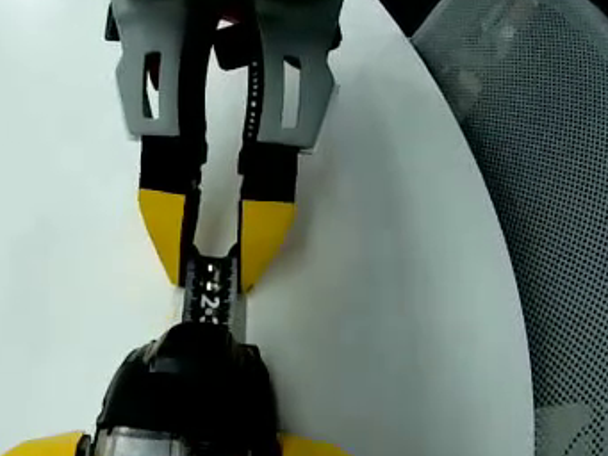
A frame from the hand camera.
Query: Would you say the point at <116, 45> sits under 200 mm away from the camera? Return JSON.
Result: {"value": false}
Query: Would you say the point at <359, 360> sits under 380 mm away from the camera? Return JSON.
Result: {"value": true}
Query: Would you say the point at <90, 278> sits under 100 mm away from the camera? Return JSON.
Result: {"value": false}
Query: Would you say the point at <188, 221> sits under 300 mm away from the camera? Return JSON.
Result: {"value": true}
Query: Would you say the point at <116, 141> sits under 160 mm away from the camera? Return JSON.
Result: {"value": false}
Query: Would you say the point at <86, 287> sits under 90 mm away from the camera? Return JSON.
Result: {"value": false}
